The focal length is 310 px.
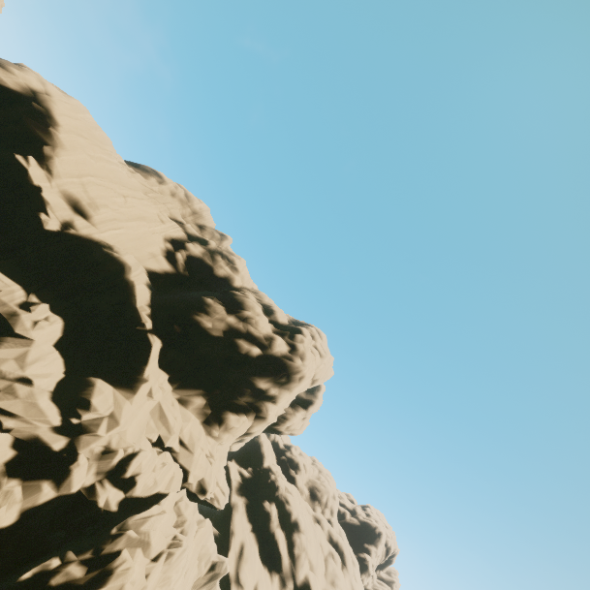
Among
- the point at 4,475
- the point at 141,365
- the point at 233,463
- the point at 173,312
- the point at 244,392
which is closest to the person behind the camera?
the point at 4,475

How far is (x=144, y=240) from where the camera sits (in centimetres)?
2688

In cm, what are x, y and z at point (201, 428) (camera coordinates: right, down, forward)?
(-643, 918, 2101)

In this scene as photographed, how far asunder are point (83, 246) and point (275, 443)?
146 ft

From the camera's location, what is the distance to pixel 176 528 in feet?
50.0

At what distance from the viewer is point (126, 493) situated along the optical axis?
14.5 meters

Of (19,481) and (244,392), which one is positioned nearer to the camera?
(19,481)

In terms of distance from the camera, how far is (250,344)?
2454 centimetres

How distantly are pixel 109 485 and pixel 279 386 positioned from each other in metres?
14.0

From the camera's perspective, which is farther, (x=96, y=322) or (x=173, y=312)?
(x=173, y=312)

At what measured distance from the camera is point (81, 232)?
21169mm

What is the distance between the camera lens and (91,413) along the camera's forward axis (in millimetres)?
14761

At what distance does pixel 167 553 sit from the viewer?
45.4ft

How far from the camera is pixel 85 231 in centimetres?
2138

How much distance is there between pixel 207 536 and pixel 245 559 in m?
15.6

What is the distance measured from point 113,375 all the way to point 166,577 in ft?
33.3

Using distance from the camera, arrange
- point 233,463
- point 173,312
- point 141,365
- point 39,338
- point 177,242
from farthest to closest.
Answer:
point 233,463 → point 177,242 → point 173,312 → point 141,365 → point 39,338

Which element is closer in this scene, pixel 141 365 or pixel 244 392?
pixel 141 365

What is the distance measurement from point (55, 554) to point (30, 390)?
668cm

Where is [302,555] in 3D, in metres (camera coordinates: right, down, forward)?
(0.75, 28.67, 33.83)

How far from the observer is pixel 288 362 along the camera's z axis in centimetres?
2602

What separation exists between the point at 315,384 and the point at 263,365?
9.23 metres

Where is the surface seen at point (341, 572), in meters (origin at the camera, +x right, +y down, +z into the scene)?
(5.54, 33.73, 37.53)
